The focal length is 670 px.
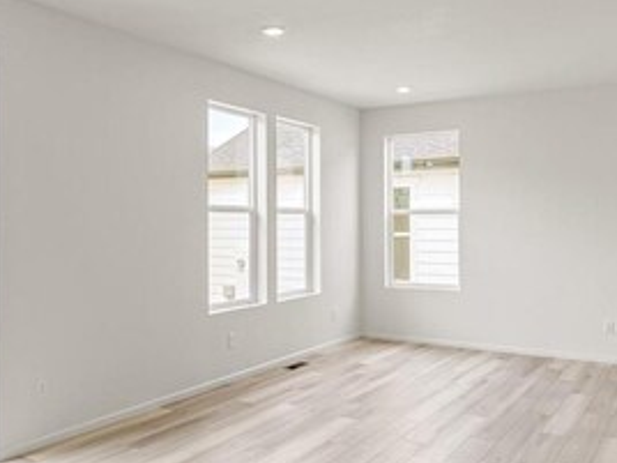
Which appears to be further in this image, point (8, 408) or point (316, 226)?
point (316, 226)

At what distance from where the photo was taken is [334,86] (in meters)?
6.29

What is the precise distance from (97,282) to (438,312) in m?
3.97

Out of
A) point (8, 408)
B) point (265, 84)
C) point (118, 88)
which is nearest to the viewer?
point (8, 408)

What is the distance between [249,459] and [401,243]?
413cm

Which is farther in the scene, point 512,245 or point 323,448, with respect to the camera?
point 512,245

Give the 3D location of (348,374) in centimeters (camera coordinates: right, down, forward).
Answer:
(32, 121, 570)

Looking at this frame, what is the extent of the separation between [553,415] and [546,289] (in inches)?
85.8

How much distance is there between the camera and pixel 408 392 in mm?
5132

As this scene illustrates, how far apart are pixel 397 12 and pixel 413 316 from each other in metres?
3.88

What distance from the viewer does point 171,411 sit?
4.58m

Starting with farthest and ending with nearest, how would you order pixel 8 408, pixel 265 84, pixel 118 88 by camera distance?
1. pixel 265 84
2. pixel 118 88
3. pixel 8 408

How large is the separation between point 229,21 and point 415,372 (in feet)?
10.9

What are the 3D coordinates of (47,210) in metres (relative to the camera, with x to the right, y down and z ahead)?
(-1.55, -0.12, 3.85)

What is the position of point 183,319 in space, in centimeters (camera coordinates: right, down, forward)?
(-95, 65, 496)

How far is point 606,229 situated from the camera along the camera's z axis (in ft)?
20.6

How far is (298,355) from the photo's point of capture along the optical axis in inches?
251

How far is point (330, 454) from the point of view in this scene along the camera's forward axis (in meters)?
3.75

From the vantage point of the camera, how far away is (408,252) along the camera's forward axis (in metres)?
7.36

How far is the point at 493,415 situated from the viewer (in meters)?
4.55

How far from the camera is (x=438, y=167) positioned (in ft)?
23.5

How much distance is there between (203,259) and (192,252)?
155 mm

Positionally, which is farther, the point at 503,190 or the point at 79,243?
the point at 503,190
